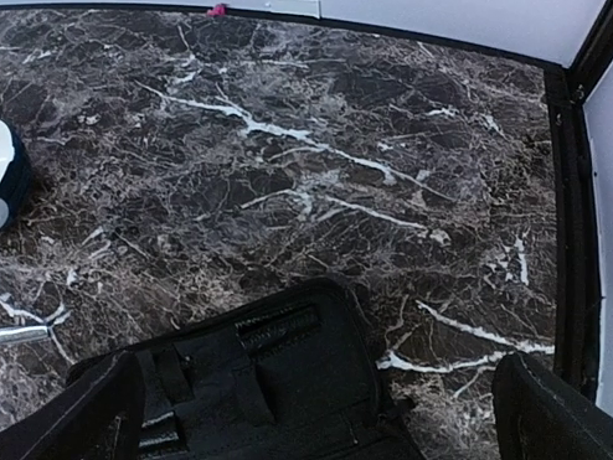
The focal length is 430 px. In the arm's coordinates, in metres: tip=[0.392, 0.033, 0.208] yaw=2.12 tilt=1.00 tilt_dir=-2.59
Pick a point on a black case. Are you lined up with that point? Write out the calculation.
Black case: at (272, 380)
Where the gripper would land, going straight down: (321, 396)
Gap right in the image: about -0.033 m
Gap up in the image: about 0.011 m
Image right, in the arm's axes = (cos(yaw), sin(yaw)) = (cos(2.12), sin(2.12)) = (-0.522, 0.853)
Image up, in the arm's axes = (-sin(yaw), cos(yaw)) = (-0.853, -0.522)
Move = gap right * image right + gap up * image up = -0.033 * (-0.522, 0.853) + 0.011 * (-0.853, -0.522) = (0.008, -0.034) m
New position = tip + move = (0.392, 0.033) + (0.008, -0.034) = (0.400, -0.001) m
Length of the move = sqrt(0.008^2 + (-0.034)^2) = 0.035 m
Lined up (within 0.02 m)? 0.035 >= 0.02, so no
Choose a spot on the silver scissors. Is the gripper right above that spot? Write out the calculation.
Silver scissors: at (13, 334)
Where the gripper would land, going straight down: (321, 396)
Gap right in the image: about -0.262 m
Gap up in the image: about 0.021 m
Image right, in the arm's axes = (cos(yaw), sin(yaw)) = (cos(2.12), sin(2.12)) = (-0.522, 0.853)
Image up, in the arm's axes = (-sin(yaw), cos(yaw)) = (-0.853, -0.522)
Move = gap right * image right + gap up * image up = -0.262 * (-0.522, 0.853) + 0.021 * (-0.853, -0.522) = (0.119, -0.234) m
New position = tip + move = (0.392, 0.033) + (0.119, -0.234) = (0.511, -0.201) m
Length of the move = sqrt(0.119^2 + (-0.234)^2) = 0.263 m
Lined up (within 0.02 m)? 0.263 >= 0.02, so no
